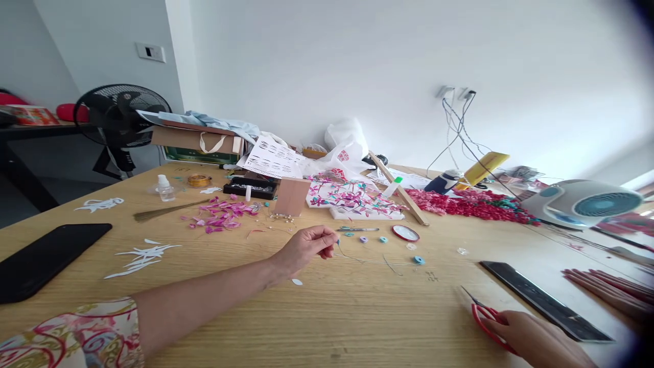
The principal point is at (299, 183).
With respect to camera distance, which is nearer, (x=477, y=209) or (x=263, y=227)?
(x=263, y=227)

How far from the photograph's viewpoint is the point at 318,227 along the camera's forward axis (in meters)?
0.27

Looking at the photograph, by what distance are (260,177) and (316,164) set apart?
0.849 ft

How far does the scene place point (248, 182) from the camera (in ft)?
1.94

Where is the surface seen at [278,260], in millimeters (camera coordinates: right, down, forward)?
(-29, 143, 223)

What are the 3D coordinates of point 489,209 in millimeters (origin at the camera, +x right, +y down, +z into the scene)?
(859, 157, 718)

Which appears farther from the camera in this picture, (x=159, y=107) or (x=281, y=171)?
(x=159, y=107)

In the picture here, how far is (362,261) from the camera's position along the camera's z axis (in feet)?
1.16

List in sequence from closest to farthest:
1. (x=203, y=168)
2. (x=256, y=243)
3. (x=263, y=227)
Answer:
(x=256, y=243), (x=263, y=227), (x=203, y=168)

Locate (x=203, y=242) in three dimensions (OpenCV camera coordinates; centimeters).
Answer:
(-20.0, 16.5, 33.6)

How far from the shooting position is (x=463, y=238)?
0.52 m

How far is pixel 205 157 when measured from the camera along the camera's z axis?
0.70 m

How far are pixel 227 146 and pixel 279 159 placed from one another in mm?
226

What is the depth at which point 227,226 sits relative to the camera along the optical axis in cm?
38.6

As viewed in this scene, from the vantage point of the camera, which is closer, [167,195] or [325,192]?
[167,195]

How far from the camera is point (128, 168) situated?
39.13 inches

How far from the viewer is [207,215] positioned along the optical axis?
1.330ft

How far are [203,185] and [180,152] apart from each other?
11.27 inches

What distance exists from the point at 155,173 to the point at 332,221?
0.66 m

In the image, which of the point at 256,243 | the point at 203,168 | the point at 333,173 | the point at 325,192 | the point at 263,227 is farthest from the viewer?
the point at 333,173

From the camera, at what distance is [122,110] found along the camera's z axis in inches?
26.61

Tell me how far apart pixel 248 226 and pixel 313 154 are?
0.63 metres

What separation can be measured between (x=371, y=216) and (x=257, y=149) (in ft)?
1.87
